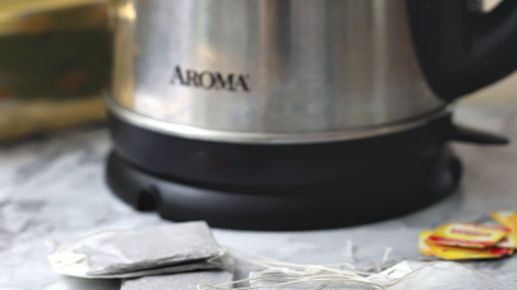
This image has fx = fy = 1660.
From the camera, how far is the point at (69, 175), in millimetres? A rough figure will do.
854
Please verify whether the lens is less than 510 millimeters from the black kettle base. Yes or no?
No
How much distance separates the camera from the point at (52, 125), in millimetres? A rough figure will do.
908
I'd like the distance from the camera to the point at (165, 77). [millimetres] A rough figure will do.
769
